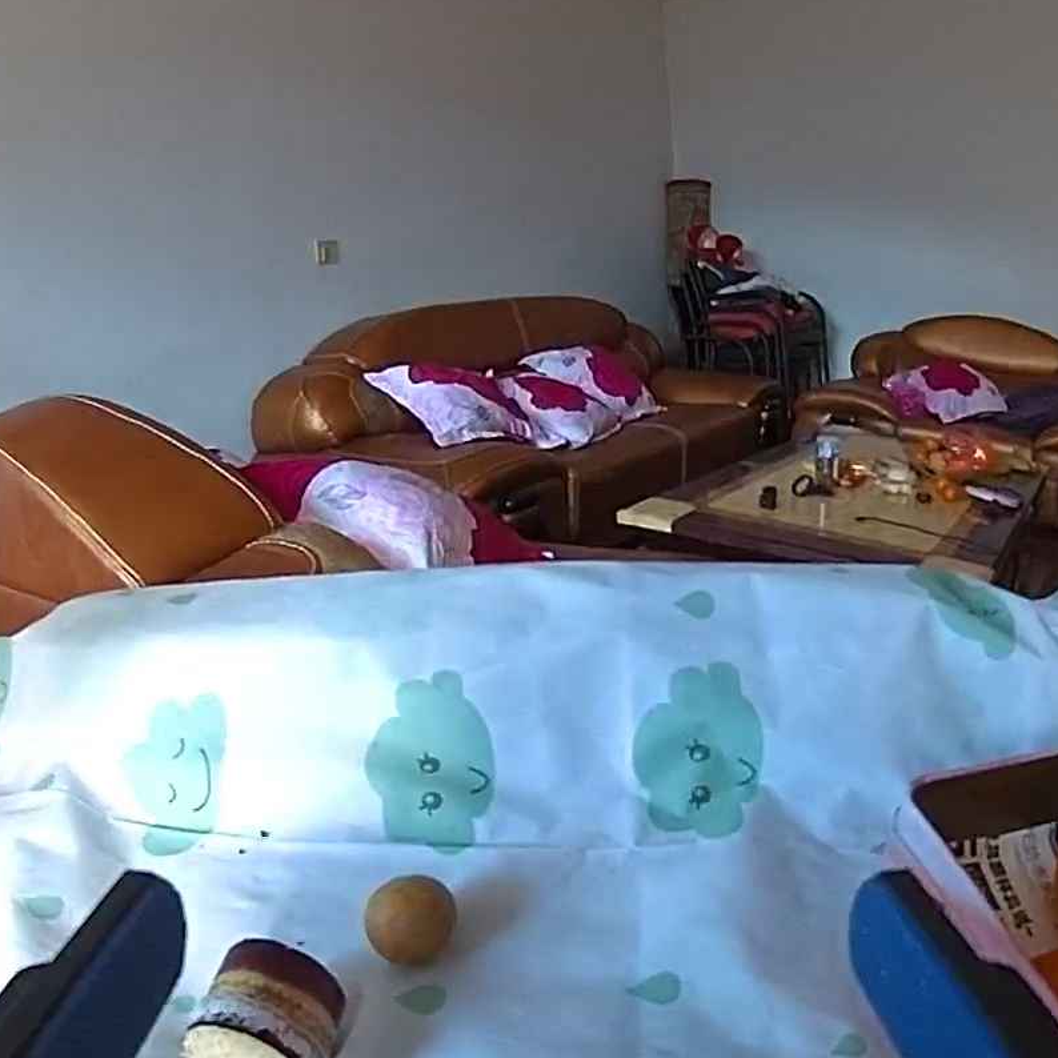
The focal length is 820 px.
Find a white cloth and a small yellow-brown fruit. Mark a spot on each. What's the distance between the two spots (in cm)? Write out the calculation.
White cloth: pixel (654, 773), depth: about 27.4 cm
Small yellow-brown fruit: pixel (409, 917), depth: about 21.5 cm
Gap in the image plane: about 8.3 cm
Depth gap = 27.4 - 21.5 = 5.9 cm
Total distance = sqrt(gap in the image plane^2 + depth gap^2) = sqrt(8.3^2 + 5.9^2) = 10.2 cm
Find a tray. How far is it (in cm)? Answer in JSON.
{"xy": [1002, 821], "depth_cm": 22.3}
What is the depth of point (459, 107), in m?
2.839
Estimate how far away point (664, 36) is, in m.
3.749
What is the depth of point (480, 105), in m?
2.920
